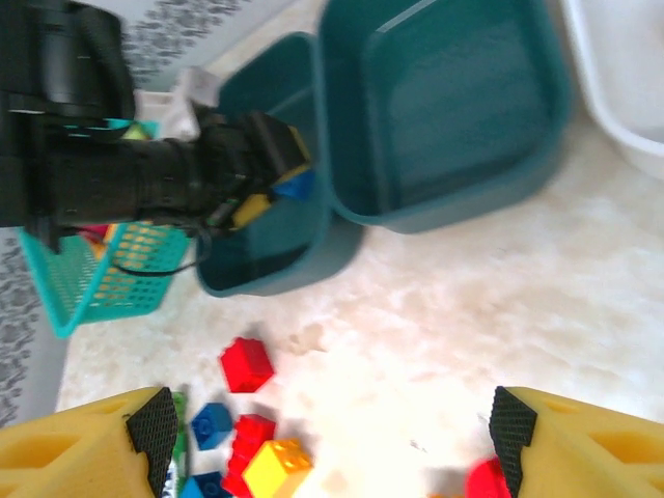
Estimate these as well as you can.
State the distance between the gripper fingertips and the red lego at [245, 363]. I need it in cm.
28.4

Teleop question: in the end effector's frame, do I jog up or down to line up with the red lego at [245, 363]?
down

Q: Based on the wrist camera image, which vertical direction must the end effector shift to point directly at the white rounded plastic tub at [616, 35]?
up

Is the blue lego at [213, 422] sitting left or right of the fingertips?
left

